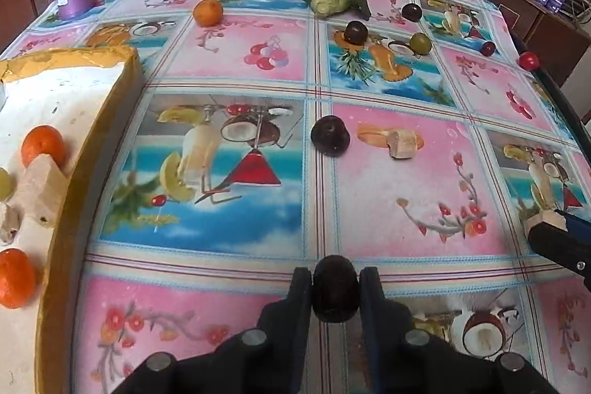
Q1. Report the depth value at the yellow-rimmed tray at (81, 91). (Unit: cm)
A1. 19.5cm

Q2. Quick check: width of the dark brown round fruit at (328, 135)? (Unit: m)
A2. 0.023m

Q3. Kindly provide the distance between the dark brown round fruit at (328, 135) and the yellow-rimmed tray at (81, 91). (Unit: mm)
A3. 220mm

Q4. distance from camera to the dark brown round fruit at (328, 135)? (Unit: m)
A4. 0.193m

